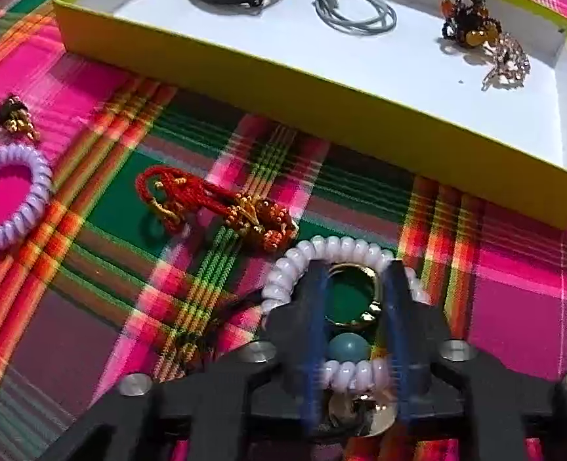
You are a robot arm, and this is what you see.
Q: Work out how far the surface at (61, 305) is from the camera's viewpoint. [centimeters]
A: About 13 centimeters from the camera.
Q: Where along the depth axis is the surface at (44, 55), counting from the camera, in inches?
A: The depth is 8 inches.
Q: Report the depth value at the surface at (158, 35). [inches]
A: The surface at (158, 35) sits about 6 inches away.
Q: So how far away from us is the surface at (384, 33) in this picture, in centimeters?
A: Approximately 20 centimeters.
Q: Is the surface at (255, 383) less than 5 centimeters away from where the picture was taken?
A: Nope
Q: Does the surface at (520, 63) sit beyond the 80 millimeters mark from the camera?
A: Yep
